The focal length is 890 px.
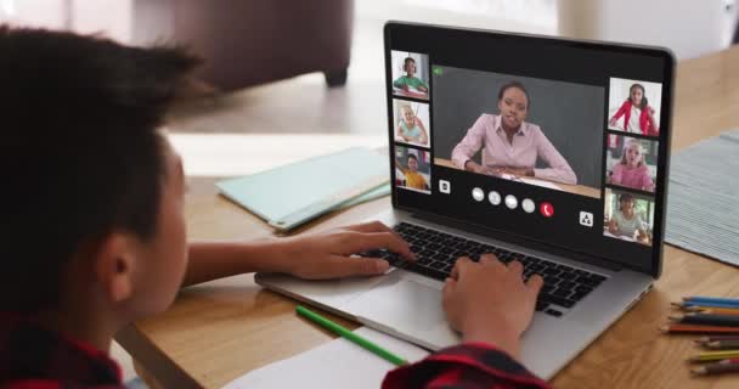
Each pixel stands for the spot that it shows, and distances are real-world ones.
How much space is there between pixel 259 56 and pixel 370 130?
22.6 inches

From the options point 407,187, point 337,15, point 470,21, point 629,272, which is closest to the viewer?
point 629,272

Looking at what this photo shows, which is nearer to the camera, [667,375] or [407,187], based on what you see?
[667,375]

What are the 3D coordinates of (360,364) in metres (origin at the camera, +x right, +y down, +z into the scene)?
(-0.01, 0.15, 0.82)

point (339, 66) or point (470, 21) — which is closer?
point (339, 66)

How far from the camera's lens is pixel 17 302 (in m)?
0.63

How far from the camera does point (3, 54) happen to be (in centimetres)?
62

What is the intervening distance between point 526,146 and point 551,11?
3.25 meters

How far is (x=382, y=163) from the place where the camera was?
51.3 inches

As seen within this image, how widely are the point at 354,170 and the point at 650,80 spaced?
1.67ft

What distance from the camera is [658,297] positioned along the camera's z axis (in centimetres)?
91

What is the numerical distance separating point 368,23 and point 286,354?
386 cm

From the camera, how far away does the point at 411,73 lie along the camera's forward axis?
42.2 inches

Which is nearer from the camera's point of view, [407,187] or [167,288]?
[167,288]

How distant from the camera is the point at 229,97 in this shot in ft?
11.2

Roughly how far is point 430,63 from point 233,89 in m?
2.44

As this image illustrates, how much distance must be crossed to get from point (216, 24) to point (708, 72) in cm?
207

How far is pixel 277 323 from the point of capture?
0.90 m

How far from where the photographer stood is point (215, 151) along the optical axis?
296 cm

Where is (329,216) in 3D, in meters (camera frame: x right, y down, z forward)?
(-0.05, 0.03, 1.15)

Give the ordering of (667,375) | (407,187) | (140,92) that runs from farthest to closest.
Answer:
(407,187), (667,375), (140,92)

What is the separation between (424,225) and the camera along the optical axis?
1086 mm

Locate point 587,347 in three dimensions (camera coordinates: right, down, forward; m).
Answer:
(0.20, 0.14, 0.83)
